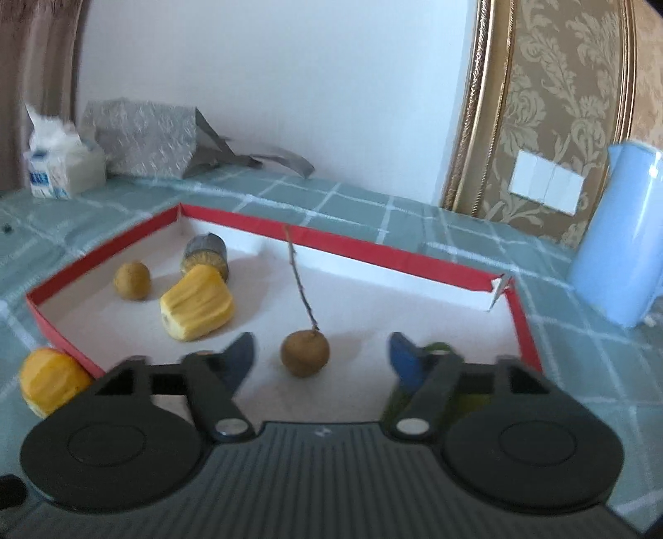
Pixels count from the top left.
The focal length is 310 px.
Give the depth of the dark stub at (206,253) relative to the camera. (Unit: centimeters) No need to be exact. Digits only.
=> 21
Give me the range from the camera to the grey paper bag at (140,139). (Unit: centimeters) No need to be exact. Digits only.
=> 42
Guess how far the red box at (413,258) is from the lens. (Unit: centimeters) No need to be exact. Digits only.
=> 25
